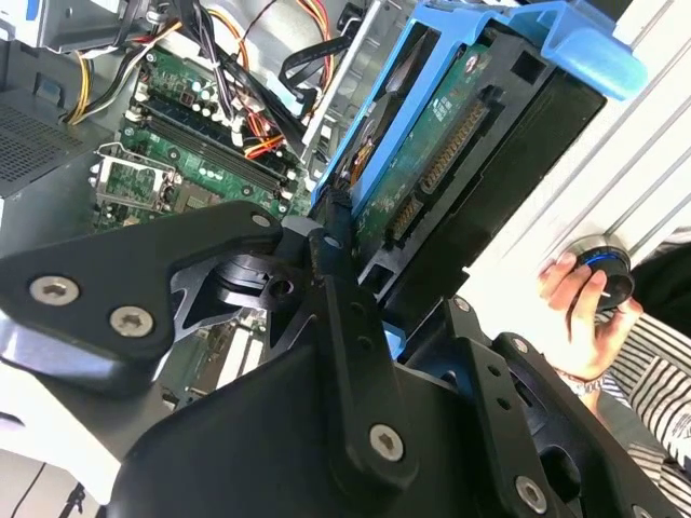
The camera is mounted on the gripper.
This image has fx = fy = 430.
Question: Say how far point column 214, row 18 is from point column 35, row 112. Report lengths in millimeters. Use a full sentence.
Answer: In the real scene, point column 214, row 18 and point column 35, row 112 are separated by 177 millimeters, point to point.

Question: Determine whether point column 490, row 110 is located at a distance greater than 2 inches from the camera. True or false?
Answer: true

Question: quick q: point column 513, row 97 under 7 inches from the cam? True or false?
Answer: true

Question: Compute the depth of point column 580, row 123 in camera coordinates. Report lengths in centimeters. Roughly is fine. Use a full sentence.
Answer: The distance between the lens and point column 580, row 123 is 10 centimeters.

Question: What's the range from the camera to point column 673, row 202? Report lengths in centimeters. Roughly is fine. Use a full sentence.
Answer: The camera sees point column 673, row 202 at a depth of 43 centimeters.

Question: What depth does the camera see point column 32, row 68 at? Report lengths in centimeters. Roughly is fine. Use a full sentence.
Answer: In this image, the depth of point column 32, row 68 is roughly 37 centimeters.

